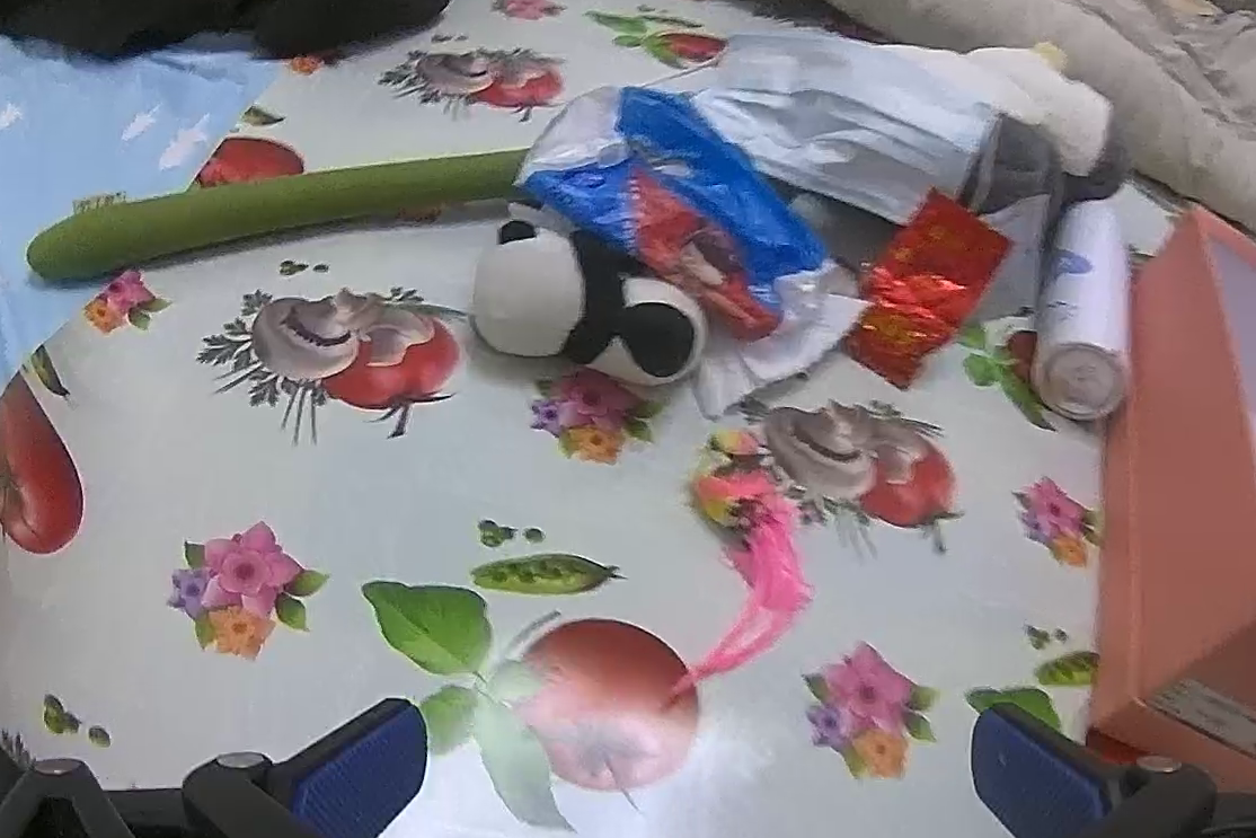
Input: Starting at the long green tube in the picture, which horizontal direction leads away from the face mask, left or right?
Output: left
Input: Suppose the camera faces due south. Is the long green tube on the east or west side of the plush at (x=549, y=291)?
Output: east
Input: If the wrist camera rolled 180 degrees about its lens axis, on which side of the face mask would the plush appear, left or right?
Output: right
